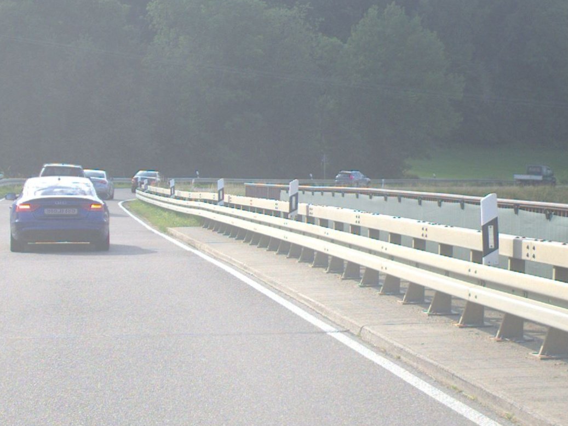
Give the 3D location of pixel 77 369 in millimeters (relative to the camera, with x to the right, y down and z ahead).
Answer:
(-1455, 1095, 13178)

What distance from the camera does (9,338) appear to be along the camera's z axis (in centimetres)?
1545

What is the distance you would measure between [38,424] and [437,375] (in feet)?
11.1

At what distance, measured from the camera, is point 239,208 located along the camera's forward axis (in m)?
38.4

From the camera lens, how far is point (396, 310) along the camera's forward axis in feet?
54.7

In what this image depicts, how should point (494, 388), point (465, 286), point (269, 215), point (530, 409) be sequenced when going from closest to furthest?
point (530, 409), point (494, 388), point (465, 286), point (269, 215)

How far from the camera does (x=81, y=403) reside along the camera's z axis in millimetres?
11320

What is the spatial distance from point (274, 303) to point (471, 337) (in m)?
4.79

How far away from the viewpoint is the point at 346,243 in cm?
2267

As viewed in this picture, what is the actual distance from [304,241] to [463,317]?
13.4 m

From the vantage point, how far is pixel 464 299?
17427 mm

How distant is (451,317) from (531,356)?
9.93ft

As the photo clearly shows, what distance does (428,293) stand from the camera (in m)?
18.7

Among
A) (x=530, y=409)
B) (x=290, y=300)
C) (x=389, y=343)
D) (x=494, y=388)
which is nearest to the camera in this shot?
(x=530, y=409)

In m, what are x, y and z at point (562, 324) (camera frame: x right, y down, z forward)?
(1.99, 0.79, 13.48)

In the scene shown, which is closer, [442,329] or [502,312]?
[442,329]

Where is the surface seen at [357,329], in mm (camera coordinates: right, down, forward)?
(635, 1003, 16258)

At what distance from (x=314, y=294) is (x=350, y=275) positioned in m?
1.60

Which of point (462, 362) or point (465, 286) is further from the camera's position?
point (465, 286)

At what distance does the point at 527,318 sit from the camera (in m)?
14.9

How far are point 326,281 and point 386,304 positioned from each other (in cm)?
316

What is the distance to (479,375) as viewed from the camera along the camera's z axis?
12421 mm

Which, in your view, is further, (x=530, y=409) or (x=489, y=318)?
(x=489, y=318)
